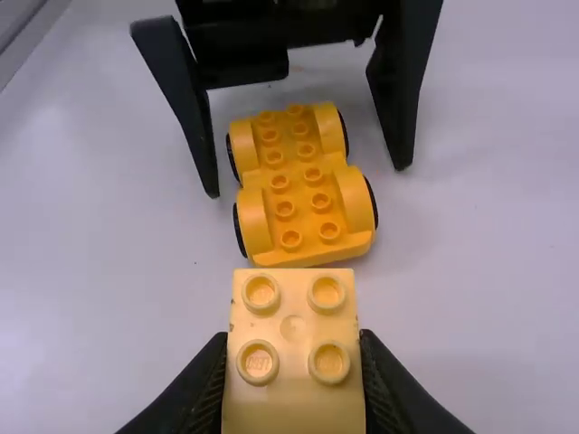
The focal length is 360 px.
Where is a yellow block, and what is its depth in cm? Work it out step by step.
Position in the image: (294, 366)
Edges: (227, 351), (359, 351)
Size in pixels = 359 - 227 = 132 px
True size ~ 3.2 cm
Depth = focal length * true size / size in pixels = 360 * 3.2 / 132 = 8.7 cm
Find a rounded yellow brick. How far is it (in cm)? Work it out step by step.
Position in the image: (258, 359)
Edges: (242, 346), (274, 378)
Size in pixels = sqrt((274 - 242)**2 + (378 - 346)**2) = 45 px
True size ~ 1.0 cm
Depth = focal length * true size / size in pixels = 360 * 1.0 / 45 = 8.0 cm
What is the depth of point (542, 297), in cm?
14.1
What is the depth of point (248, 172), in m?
0.173
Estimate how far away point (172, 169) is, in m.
0.212
